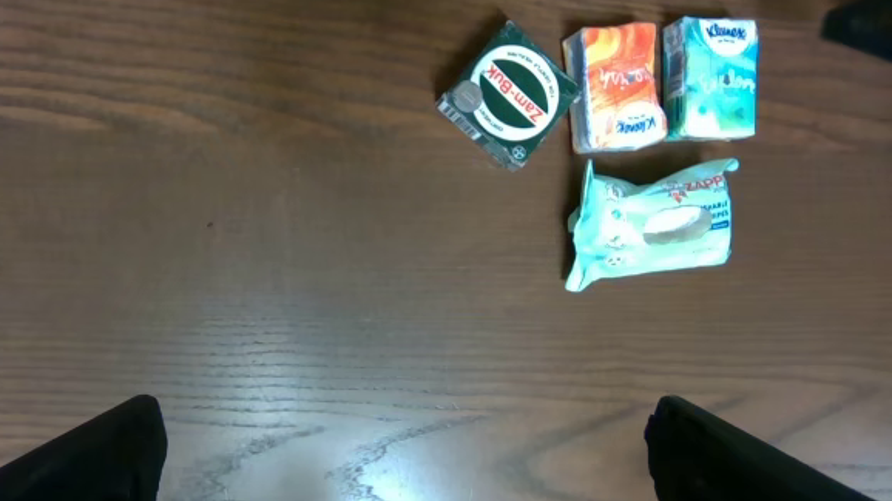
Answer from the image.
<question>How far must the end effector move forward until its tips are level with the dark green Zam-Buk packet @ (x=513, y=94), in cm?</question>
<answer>About 23.7 cm</answer>
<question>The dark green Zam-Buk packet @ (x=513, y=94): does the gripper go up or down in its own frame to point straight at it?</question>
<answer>Up</answer>
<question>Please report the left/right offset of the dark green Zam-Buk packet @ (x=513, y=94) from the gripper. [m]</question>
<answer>0.066 m right</answer>
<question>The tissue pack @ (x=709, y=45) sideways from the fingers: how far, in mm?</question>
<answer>191 mm right</answer>
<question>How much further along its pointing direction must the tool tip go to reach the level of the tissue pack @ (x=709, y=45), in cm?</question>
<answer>About 26.2 cm</answer>
